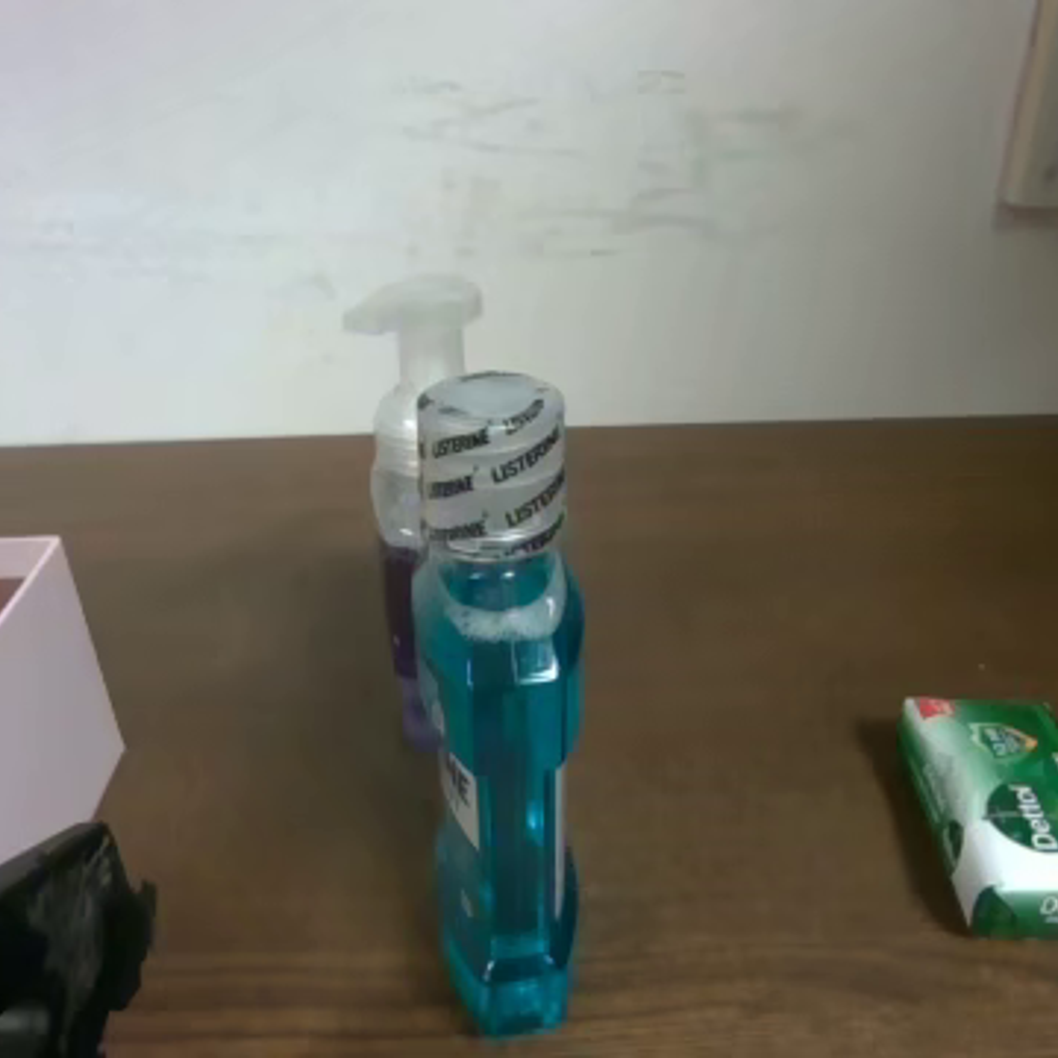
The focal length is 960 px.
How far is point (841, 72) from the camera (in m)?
0.55
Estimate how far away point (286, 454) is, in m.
0.60
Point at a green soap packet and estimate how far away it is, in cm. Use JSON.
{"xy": [1024, 821], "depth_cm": 28.9}
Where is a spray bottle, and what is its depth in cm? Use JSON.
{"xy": [424, 307], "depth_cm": 54.6}
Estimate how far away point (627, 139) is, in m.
0.56
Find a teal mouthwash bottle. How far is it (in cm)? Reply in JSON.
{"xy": [495, 589], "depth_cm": 20.4}
